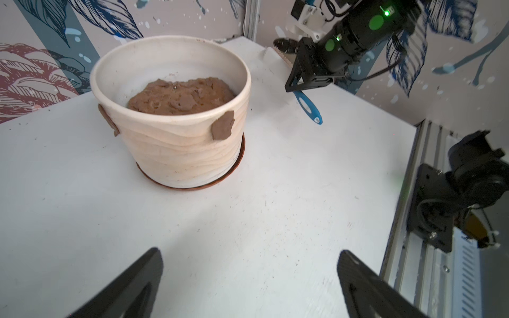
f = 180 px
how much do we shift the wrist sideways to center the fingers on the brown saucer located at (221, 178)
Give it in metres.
Around 0.054 m to the left.
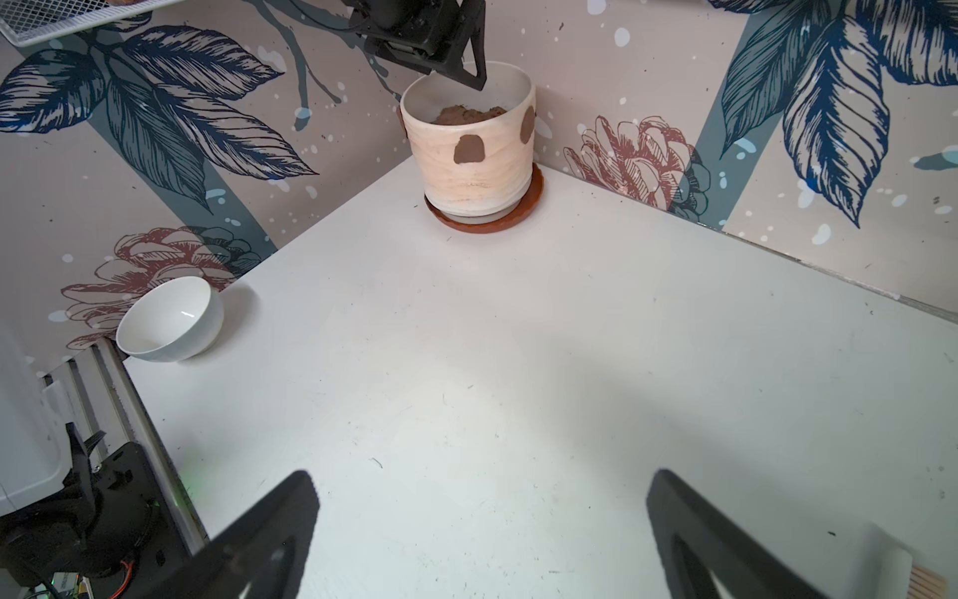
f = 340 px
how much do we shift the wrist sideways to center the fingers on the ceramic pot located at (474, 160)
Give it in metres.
Around 0.013 m to the left.
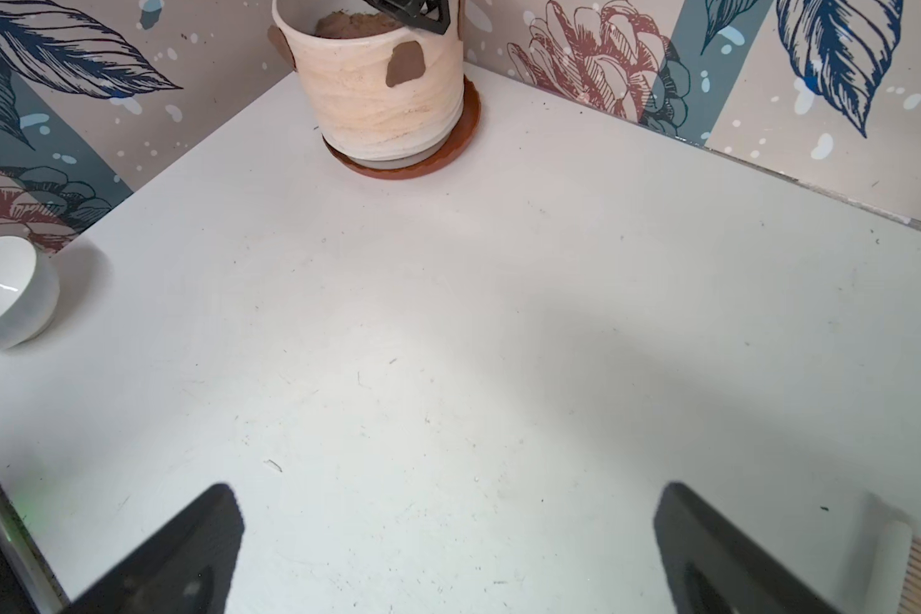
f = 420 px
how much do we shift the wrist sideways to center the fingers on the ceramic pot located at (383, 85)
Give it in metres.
Around 0.069 m to the left.
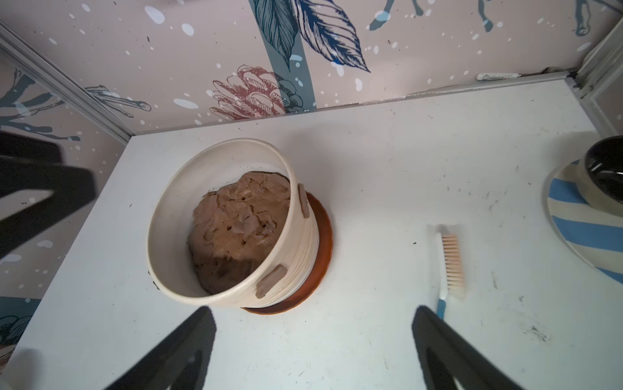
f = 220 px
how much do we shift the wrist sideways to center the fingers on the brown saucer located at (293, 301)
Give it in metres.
Around 0.032 m to the left.
